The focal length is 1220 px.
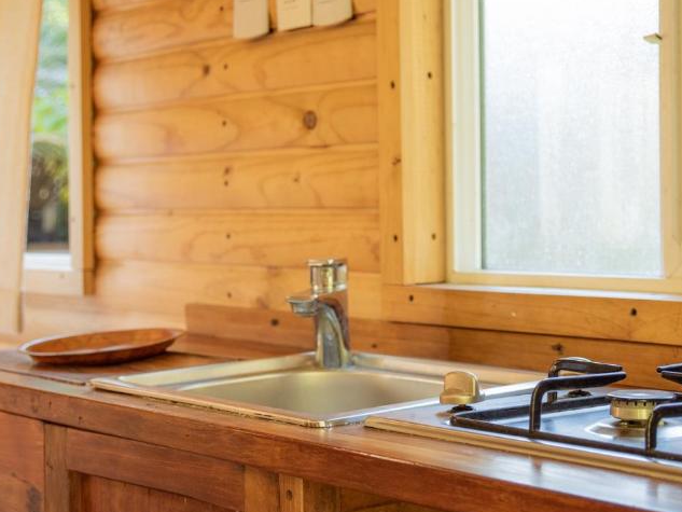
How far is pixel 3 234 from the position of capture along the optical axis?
3155 millimetres

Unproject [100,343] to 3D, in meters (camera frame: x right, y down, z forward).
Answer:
(-0.48, 0.17, 2.44)

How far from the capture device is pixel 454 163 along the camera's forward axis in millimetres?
2200

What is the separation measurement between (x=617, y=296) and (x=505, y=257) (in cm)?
37

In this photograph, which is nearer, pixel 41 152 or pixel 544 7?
pixel 544 7

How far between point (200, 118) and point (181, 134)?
0.08 metres

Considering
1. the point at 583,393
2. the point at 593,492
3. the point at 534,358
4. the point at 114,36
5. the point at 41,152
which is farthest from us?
the point at 41,152

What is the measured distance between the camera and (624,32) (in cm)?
198

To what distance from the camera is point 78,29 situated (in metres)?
2.95

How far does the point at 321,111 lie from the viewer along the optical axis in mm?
2380

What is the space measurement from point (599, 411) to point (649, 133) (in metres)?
0.60

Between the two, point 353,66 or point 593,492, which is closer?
point 593,492

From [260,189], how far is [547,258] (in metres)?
0.70

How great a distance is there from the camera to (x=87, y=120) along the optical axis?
2.97 metres

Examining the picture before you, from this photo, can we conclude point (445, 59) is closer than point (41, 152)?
Yes

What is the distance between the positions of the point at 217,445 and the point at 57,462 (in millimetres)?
440

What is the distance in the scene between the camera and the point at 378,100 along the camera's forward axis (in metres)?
2.21

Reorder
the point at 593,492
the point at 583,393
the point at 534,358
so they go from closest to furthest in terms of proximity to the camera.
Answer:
the point at 593,492
the point at 583,393
the point at 534,358

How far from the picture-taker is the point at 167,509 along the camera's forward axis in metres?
1.69

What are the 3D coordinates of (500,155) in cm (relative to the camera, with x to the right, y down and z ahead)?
(29, -18, 219)

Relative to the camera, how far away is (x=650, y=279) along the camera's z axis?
1905 mm

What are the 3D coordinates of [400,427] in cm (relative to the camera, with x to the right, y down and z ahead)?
(7, 20, 145)

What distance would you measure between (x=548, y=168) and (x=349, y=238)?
439mm
